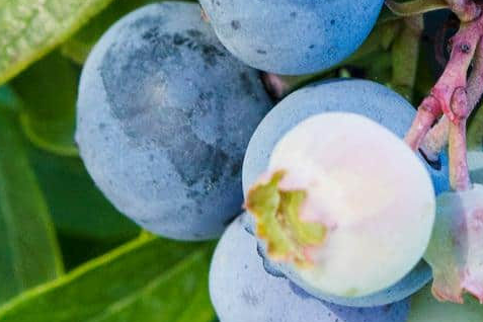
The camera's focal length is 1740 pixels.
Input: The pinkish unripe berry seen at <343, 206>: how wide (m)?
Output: 0.010 meters.
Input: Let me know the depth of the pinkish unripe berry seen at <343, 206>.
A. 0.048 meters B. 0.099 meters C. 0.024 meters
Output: B
